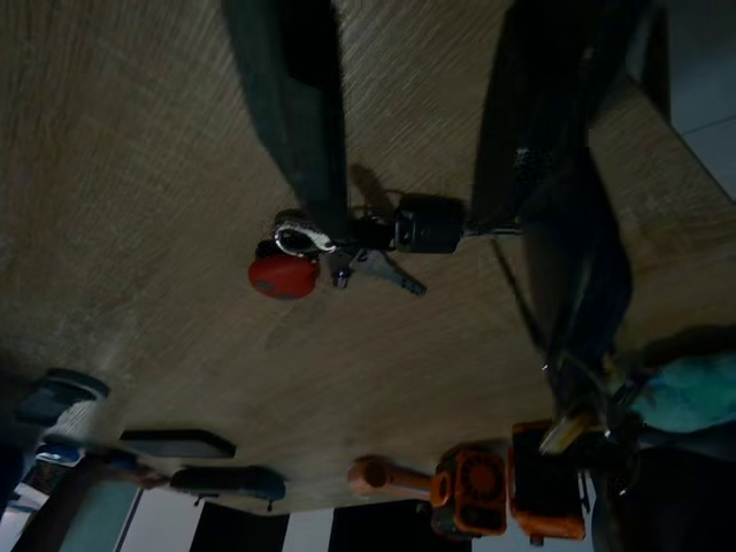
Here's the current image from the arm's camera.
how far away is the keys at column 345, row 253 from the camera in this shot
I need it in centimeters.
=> Maybe 24.4 cm.
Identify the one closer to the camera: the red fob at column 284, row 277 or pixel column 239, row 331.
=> That's the red fob at column 284, row 277.
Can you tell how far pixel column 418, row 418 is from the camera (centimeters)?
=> It's roughly 44.5 cm from the lens.
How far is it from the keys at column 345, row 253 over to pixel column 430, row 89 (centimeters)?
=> I'd say 9.9 cm.
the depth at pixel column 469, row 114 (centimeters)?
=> It's 17.9 cm away.
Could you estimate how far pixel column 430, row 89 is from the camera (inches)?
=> Around 6.8 in.
